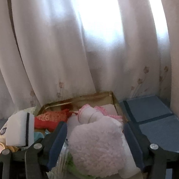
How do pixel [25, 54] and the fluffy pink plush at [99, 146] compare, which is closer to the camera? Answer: fluffy pink plush at [99, 146]
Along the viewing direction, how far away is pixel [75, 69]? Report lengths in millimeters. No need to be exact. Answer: 292
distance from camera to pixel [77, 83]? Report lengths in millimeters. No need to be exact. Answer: 310
